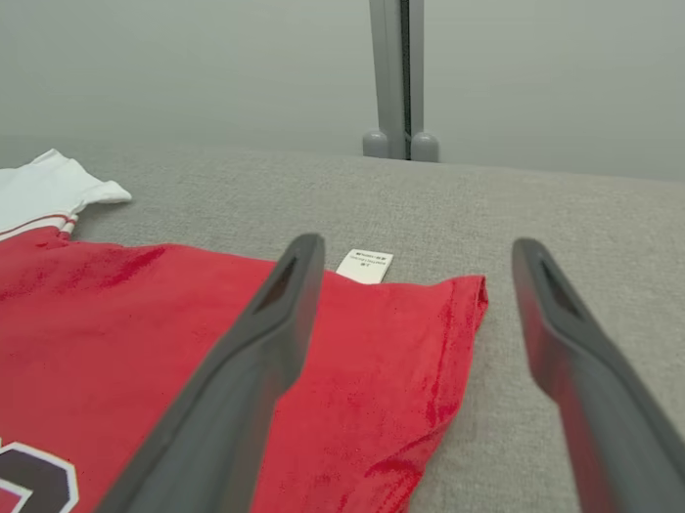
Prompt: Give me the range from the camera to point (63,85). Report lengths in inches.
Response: 31.6

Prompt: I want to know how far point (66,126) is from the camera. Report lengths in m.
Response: 0.851

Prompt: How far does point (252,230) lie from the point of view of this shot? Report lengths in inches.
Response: 12.4

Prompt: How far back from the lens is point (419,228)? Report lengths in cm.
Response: 30.0

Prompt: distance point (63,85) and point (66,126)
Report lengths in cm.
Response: 7.4

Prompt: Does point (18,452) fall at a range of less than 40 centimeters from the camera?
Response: yes

